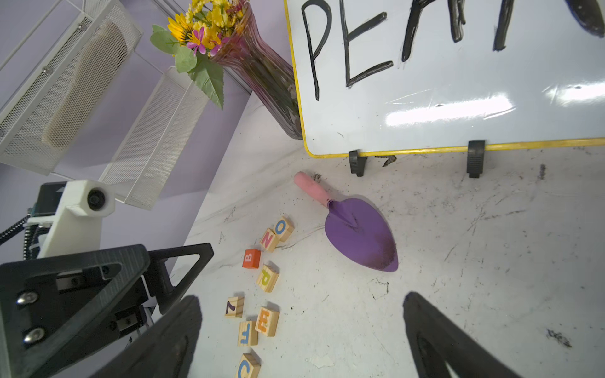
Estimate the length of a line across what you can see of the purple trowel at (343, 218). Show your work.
Real size ≈ 21.0 cm
Edges: (294, 178), (398, 263)
Size in the image = √((398 - 294)² + (263 - 178)²) = 134 px
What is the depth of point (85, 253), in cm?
13.6
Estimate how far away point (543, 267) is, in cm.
18.0
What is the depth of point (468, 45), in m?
0.21
